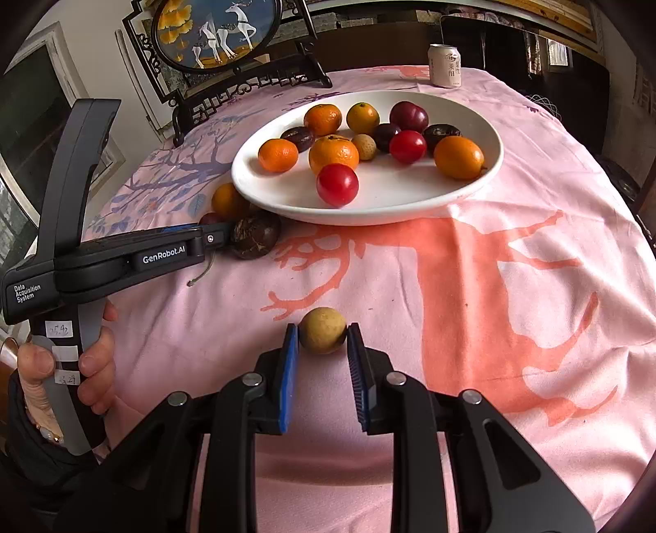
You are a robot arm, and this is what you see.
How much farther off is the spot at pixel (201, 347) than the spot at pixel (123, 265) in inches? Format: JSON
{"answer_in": 2}
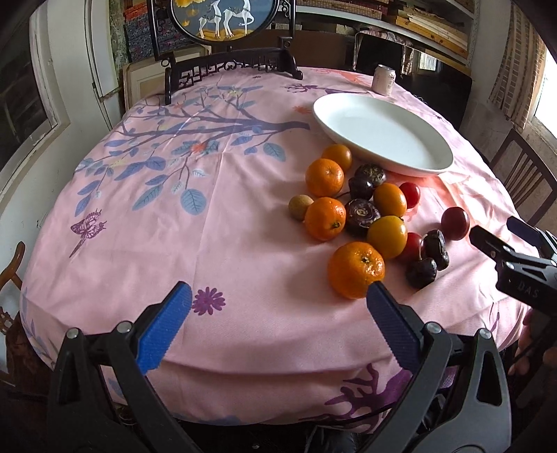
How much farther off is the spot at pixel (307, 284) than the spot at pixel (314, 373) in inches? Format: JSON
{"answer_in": 2}
